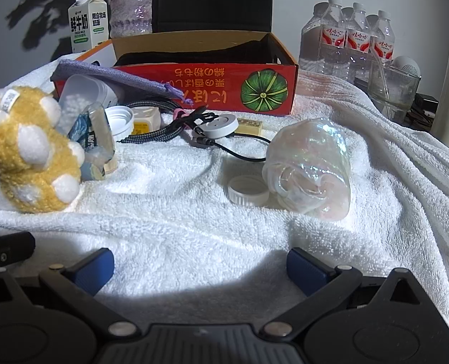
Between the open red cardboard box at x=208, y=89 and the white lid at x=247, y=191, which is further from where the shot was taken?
It's the open red cardboard box.
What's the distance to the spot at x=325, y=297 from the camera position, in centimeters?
Maybe 7.0 centimeters.
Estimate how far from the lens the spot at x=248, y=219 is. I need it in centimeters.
About 15.8 centimeters.
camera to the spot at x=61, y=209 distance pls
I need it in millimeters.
Roughly 158 millimeters from the viewpoint.
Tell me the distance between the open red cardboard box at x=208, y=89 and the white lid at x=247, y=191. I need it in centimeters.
Straight line: 17.7 centimeters.
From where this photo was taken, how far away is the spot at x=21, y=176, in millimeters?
About 123 millimeters from the camera.
